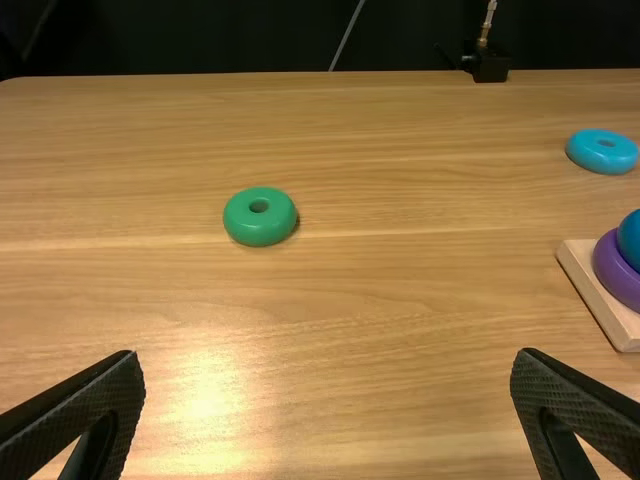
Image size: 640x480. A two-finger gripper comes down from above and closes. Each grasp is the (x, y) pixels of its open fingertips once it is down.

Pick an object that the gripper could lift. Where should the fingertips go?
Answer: [[211, 228], [309, 216]]

